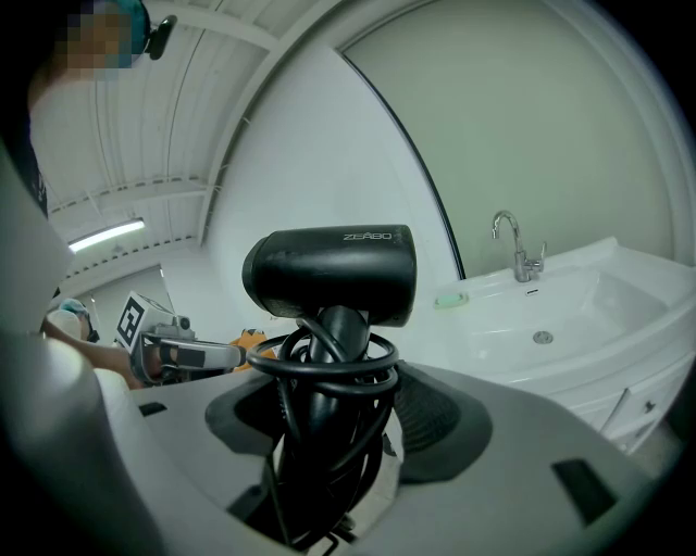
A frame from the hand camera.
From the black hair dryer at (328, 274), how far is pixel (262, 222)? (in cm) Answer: 146.1 cm.
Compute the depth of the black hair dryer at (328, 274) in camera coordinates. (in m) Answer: 0.102 m.
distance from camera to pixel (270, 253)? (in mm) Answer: 109 mm.
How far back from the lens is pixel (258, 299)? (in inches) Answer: 4.5 in.
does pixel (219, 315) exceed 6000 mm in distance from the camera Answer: No.
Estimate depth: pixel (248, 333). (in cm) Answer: 218.2 cm.
